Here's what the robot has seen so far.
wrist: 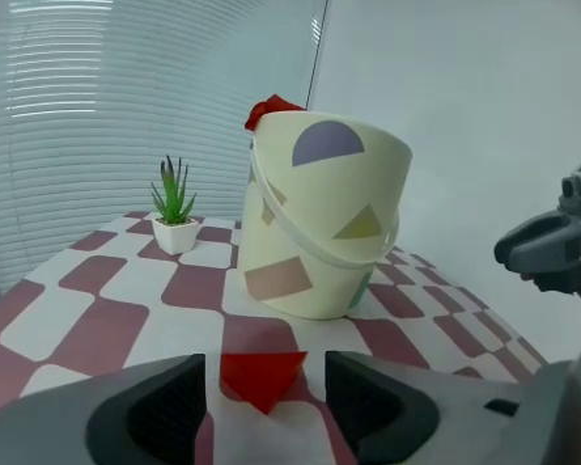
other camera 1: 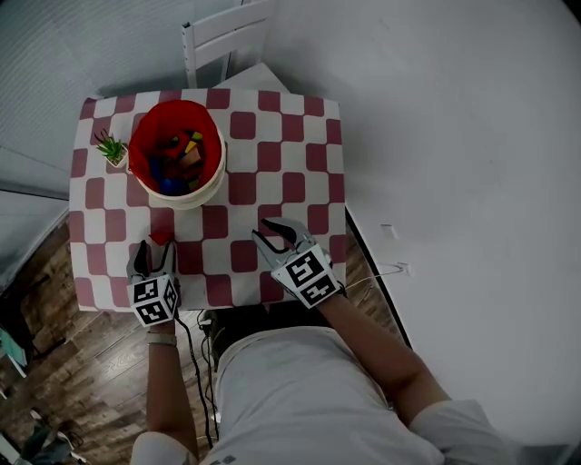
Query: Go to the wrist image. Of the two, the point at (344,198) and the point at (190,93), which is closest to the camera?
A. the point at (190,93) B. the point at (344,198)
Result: B.
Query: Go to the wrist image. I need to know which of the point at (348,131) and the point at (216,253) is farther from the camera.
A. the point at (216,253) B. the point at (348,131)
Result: A.
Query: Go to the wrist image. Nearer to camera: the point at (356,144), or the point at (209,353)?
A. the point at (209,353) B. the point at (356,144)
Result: A.
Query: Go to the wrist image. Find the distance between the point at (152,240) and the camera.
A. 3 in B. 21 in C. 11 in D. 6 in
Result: C.
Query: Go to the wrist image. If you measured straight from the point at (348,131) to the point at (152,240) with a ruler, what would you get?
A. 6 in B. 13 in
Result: B.
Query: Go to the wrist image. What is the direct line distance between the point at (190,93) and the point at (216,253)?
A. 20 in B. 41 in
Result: A.
